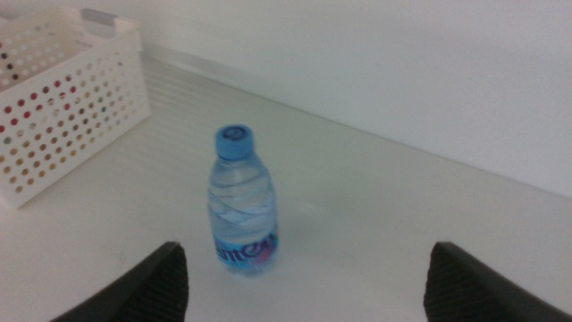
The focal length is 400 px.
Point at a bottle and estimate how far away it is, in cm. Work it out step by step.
Location: (243, 205)
Edge pixels: (207, 203), (276, 196)
Span in the image = sqrt((276 - 207)^2 + (203 - 196)^2) = 69 px
Physical span: about 6.1 cm
Depth = focal length * physical span / span in the image = 400 * 6.1 / 69 = 35.4 cm
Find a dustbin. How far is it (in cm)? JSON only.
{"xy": [63, 89], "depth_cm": 48.6}
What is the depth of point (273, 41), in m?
0.599
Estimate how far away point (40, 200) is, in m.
0.516
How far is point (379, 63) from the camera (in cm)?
52.2
